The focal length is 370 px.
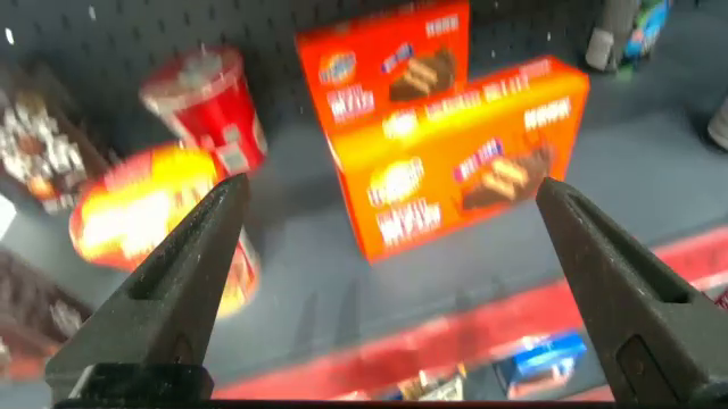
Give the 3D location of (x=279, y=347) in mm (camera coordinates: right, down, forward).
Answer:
(-59, 97, 263)

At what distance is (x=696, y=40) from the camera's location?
0.439 meters

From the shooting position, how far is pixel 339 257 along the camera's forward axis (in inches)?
12.02

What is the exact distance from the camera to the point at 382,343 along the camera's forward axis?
25.5 cm

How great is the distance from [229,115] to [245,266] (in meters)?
0.148

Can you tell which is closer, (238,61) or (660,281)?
(660,281)

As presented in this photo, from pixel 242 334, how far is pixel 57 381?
22.4 cm

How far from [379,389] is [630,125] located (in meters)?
0.334

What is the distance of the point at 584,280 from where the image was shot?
98mm

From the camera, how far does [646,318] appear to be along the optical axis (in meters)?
0.075

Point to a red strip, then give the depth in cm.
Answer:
(456, 334), 25.9 cm

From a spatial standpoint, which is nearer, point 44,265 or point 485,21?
point 44,265

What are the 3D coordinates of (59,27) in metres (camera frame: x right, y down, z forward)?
(-0.271, -0.162, 0.333)

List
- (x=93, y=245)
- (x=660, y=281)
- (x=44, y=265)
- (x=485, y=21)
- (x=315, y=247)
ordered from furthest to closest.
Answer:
1. (x=485, y=21)
2. (x=44, y=265)
3. (x=315, y=247)
4. (x=93, y=245)
5. (x=660, y=281)

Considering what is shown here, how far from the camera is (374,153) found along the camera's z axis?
229 millimetres

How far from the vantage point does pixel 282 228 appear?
1.106ft

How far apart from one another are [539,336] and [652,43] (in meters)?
0.329

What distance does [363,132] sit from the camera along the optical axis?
24.0 centimetres
